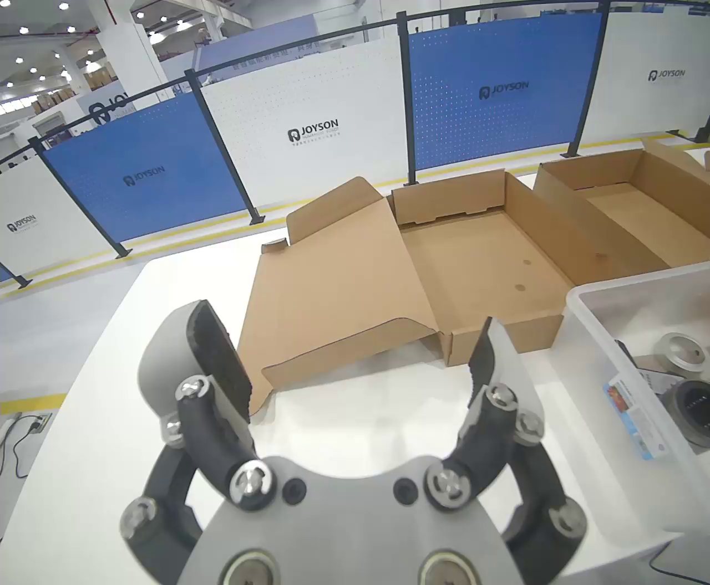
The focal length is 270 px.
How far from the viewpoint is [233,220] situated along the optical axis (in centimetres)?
253.7

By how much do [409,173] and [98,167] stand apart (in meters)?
2.635

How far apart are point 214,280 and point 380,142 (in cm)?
214.5

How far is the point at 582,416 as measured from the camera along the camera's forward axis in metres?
0.243

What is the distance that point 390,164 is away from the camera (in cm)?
229.2

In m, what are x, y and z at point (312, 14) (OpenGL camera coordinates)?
(-0.287, 2.283, -1.932)

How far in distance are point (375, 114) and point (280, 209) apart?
113.1cm

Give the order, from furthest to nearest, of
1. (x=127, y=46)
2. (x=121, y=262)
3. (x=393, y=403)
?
(x=121, y=262) → (x=127, y=46) → (x=393, y=403)

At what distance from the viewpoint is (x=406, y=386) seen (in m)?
0.301

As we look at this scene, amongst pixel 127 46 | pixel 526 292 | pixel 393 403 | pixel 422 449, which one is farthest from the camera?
pixel 127 46

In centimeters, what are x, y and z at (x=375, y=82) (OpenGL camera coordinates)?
(19.5, 161.1, -186.0)

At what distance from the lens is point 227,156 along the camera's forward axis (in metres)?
2.121

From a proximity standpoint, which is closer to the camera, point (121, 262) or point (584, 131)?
point (584, 131)

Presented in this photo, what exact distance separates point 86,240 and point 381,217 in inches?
138.57

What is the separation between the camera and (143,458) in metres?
0.300

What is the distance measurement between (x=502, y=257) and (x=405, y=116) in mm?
2147

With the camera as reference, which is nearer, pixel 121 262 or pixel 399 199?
pixel 399 199

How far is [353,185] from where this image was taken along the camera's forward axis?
1.533 ft

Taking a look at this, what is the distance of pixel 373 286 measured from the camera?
34.7 cm

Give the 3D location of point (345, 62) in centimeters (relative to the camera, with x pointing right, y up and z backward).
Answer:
(-2.2, 168.3, -176.7)

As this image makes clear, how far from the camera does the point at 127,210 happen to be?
2.360 metres

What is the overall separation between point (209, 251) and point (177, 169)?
2.173 metres

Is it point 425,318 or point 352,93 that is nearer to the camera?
point 425,318
